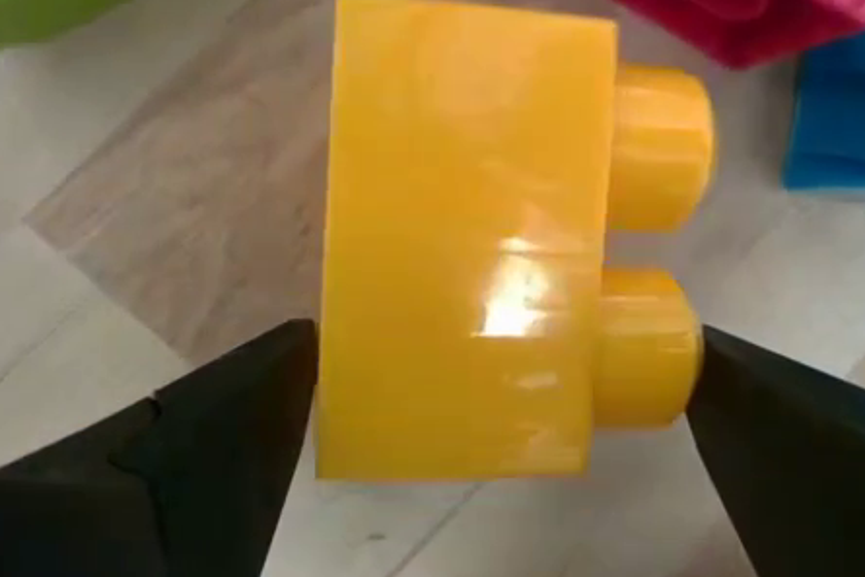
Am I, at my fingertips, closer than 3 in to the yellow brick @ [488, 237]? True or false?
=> True
